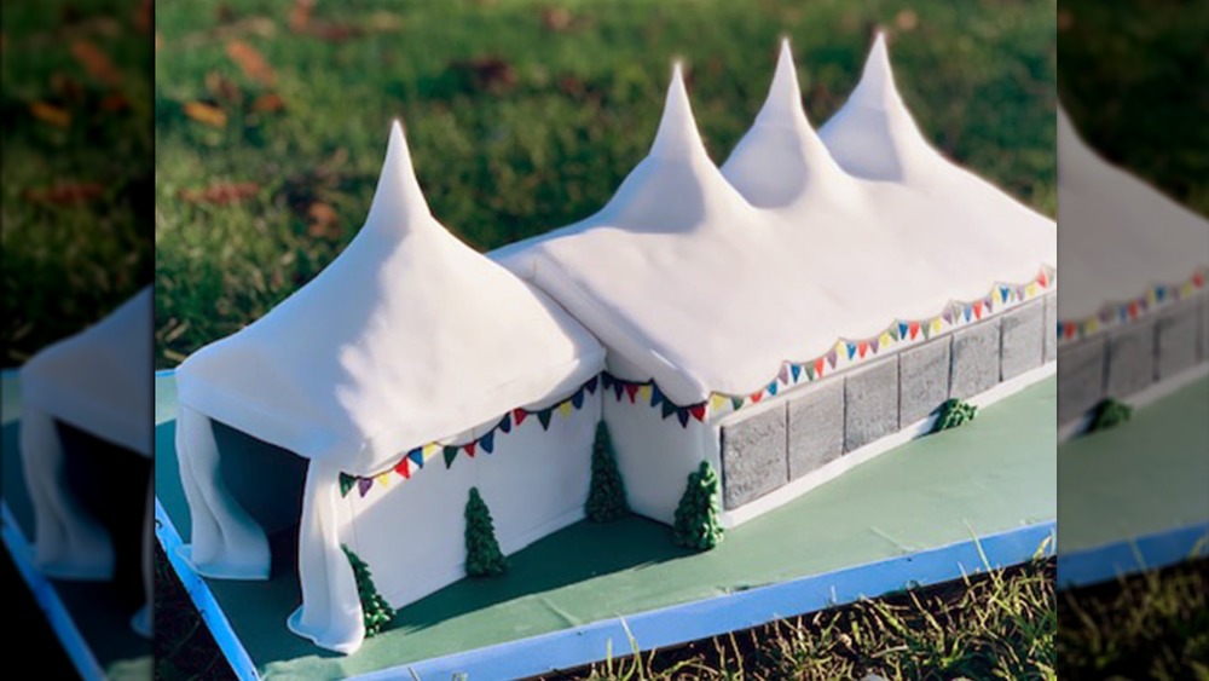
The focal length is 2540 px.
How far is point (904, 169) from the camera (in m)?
1.38
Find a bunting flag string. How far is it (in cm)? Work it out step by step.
Location: (837, 355)
Endpoints: (615, 398), (1051, 289)
Apparent span = sqrt((1051 - 615)**2 + (398 - 289)**2) = 449 px
Actual span ~ 23.2 cm
Distance = focal length * actual span / apparent span = 2540 * 23.2 / 449 = 131.2 cm
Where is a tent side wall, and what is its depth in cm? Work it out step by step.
Location: (821, 415)
Endpoints: (625, 480), (1053, 332)
Apparent span = sqrt((1053 - 625)**2 + (480 - 332)**2) = 453 px
Actual span ~ 23.3 cm
Distance = focal length * actual span / apparent span = 2540 * 23.3 / 453 = 130.6 cm
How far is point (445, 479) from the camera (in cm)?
122.0
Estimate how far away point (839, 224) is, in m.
1.34
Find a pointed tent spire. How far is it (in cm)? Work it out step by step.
Location: (397, 190)
Endpoints: (395, 232), (398, 121)
Apparent span = sqrt((398 - 395)**2 + (232 - 121)**2) = 111 px
Actual span ~ 5.3 cm
Distance = focal length * actual span / apparent span = 2540 * 5.3 / 111 = 121.3 cm
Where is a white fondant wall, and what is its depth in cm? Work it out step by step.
Location: (441, 494)
Endpoints: (364, 559), (594, 436)
Apparent span = sqrt((594 - 364)**2 + (559 - 436)**2) = 261 px
Actual span ~ 12.7 cm
Distance = focal length * actual span / apparent span = 2540 * 12.7 / 261 = 123.6 cm
